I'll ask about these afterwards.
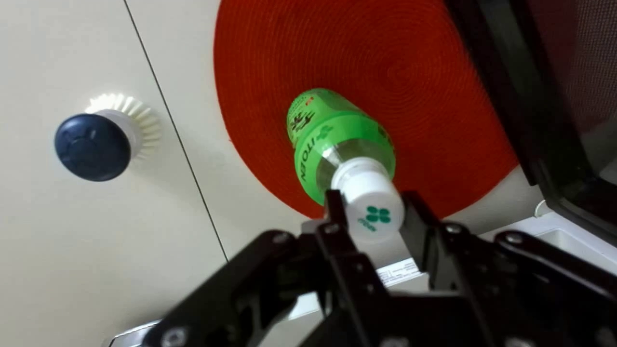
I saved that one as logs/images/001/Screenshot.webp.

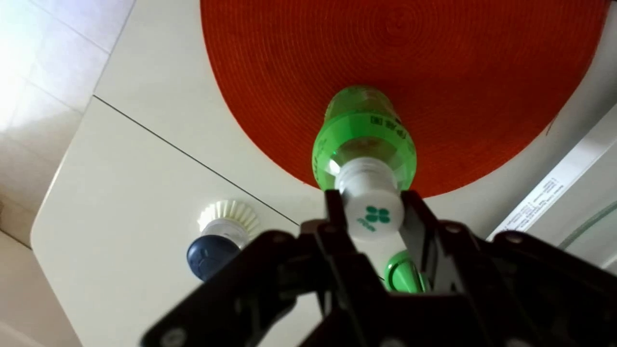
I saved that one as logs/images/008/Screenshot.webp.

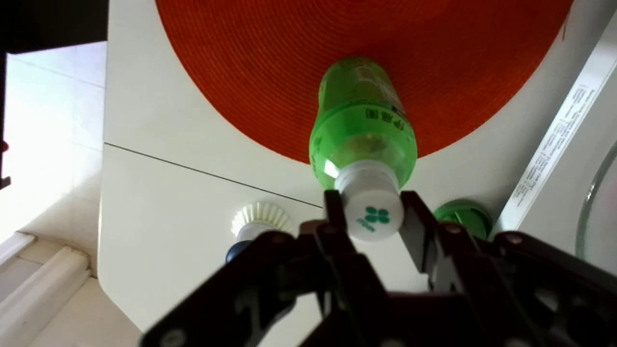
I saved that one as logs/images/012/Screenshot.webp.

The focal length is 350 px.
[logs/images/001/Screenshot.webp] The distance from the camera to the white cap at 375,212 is 16.4 centimeters.
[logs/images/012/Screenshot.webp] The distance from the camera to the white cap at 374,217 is 16.4 centimeters.
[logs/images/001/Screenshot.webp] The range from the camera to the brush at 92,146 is 28.4 centimeters.
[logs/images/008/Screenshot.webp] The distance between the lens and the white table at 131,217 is 42.7 centimeters.
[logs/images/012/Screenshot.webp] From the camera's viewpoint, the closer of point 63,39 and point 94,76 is point 63,39.
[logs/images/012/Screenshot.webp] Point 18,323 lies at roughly 117.8 centimeters from the camera.
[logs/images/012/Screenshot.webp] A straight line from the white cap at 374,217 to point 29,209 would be 169.1 centimeters long.
